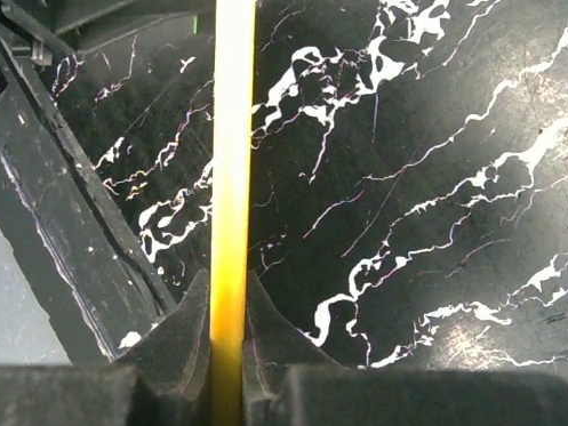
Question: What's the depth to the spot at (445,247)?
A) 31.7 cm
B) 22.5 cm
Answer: A) 31.7 cm

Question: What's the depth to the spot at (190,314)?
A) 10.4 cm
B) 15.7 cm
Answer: A) 10.4 cm

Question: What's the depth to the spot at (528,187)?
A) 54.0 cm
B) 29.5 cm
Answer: B) 29.5 cm

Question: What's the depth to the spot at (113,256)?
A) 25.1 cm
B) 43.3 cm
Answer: B) 43.3 cm

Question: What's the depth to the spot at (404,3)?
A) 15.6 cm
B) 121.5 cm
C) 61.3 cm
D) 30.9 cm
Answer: D) 30.9 cm

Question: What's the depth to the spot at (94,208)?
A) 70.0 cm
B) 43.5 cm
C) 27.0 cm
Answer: B) 43.5 cm

